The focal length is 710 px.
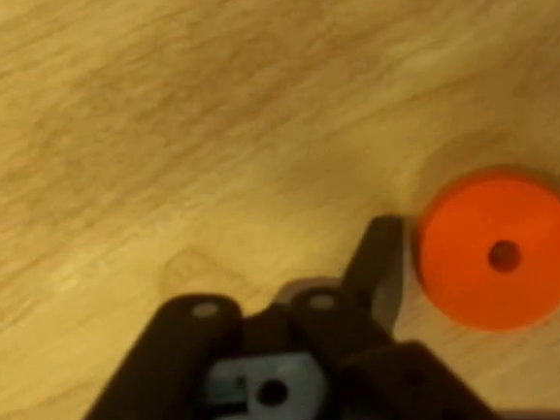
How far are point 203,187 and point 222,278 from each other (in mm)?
22

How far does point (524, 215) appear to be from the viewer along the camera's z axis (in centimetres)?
15.2

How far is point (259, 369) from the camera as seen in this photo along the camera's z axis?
11.5cm

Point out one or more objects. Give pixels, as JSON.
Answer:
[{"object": "orange ring", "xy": [499, 285]}]

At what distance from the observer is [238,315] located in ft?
0.405

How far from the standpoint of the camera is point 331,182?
0.531 ft

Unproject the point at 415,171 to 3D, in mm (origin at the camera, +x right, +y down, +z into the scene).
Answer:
(31, -9, 159)

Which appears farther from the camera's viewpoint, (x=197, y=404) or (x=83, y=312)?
(x=83, y=312)

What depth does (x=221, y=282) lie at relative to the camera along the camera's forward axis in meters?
0.172

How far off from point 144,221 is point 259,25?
52 millimetres

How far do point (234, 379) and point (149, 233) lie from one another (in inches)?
2.53

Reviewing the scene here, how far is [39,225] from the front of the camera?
0.173 metres

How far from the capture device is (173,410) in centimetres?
9.8

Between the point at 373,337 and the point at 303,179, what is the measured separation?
0.194 feet

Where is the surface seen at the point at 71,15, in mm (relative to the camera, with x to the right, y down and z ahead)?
(-45, -42, 159)

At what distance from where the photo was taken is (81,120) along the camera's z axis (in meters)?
0.165

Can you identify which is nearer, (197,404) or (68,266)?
(197,404)

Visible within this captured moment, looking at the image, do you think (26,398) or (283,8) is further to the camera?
(26,398)
